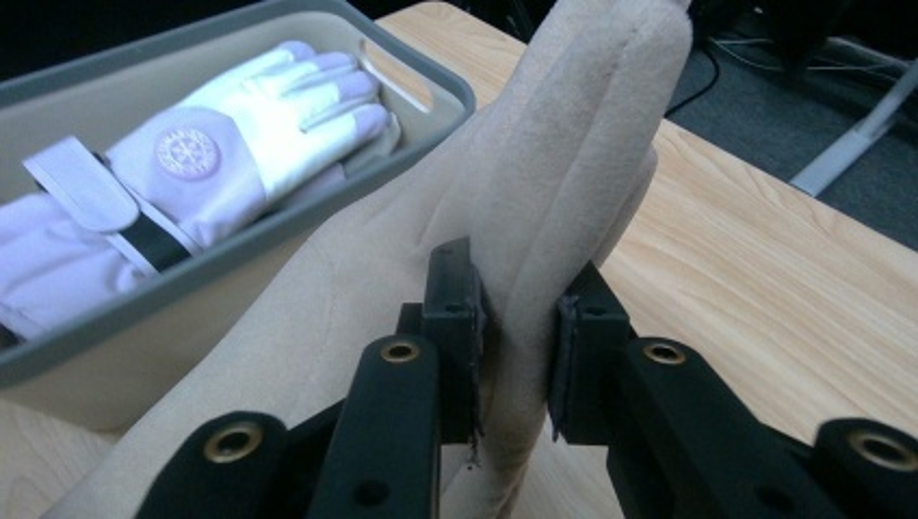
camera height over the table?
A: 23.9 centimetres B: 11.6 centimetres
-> A
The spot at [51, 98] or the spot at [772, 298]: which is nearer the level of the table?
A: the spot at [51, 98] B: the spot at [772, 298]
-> B
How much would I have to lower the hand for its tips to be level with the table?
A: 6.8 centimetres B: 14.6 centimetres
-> B
